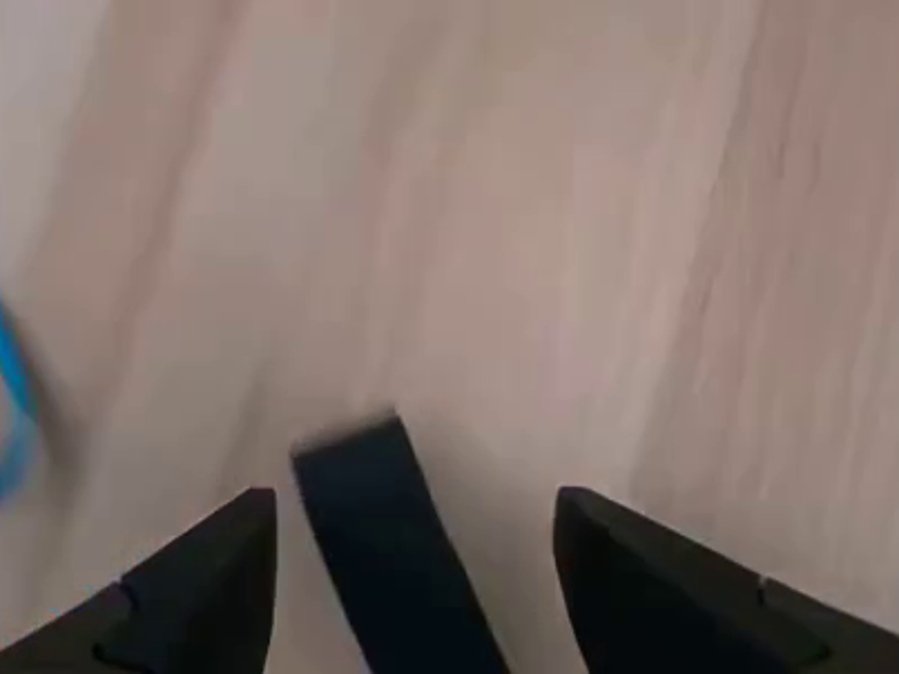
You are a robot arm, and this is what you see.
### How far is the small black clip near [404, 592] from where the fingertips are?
12 mm

